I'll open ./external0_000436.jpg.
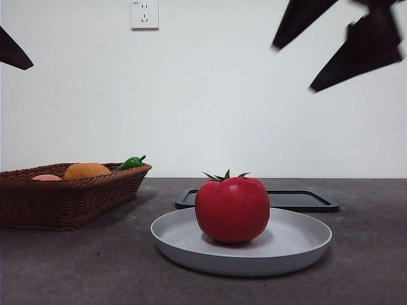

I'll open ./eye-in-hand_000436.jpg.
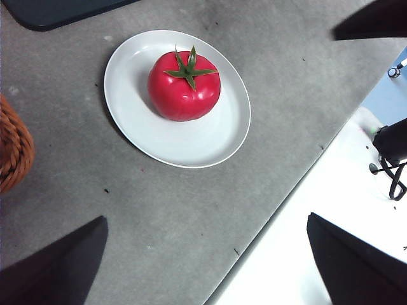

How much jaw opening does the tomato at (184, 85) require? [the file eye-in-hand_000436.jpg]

Somewhere near 7.9cm.

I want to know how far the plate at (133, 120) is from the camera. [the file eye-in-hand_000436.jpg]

Roughly 32.6cm.

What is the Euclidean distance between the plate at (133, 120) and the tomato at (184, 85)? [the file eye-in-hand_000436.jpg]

My estimate is 7.2cm.

